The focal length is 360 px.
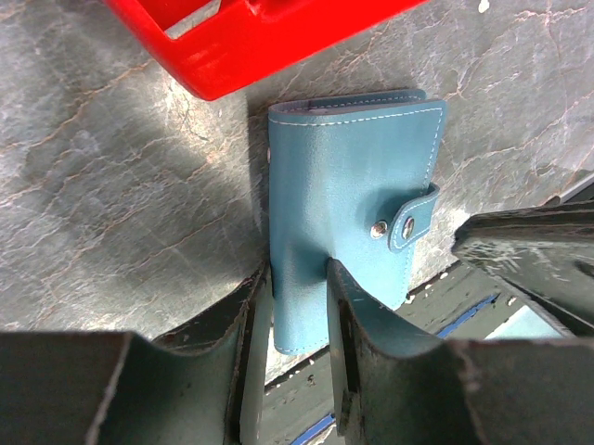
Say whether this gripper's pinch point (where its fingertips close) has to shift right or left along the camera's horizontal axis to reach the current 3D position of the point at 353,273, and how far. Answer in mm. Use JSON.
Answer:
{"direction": "right", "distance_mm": 24}

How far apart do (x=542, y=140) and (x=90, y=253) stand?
0.880 ft

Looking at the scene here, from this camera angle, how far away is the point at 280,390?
0.634ft

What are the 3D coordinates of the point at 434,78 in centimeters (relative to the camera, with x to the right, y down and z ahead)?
(5.9, -6.4, 16.0)

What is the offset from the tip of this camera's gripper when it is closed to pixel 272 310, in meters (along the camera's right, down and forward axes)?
(-0.011, 0.016, 0.002)

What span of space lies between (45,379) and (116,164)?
0.279ft

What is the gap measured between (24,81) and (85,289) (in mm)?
62

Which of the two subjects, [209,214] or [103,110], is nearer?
[103,110]

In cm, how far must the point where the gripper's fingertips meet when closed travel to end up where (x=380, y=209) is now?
4.2

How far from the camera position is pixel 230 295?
10.6cm

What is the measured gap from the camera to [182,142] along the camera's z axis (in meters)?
0.112

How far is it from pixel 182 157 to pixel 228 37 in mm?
55

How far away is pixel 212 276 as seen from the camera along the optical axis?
0.456 feet

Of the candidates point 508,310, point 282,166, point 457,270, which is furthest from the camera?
point 508,310

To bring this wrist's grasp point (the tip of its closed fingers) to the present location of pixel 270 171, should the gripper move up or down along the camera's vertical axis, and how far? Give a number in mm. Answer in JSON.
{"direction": "up", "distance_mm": 38}

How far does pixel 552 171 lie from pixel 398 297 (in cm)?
17.7

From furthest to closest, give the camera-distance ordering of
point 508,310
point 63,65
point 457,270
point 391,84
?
point 508,310 → point 457,270 → point 391,84 → point 63,65

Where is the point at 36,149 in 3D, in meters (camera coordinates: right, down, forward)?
(-0.068, -0.019, 0.092)

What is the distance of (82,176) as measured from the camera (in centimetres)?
10.0

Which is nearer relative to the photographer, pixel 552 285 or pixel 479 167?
pixel 552 285

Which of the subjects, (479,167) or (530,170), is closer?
(479,167)

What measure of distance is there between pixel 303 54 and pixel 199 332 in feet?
0.197

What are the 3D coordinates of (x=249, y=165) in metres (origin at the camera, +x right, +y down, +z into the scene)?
(-0.019, -0.020, 0.128)

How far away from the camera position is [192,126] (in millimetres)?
111

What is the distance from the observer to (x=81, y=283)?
113mm

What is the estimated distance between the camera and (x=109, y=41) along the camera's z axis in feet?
0.299

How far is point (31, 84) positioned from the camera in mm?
86
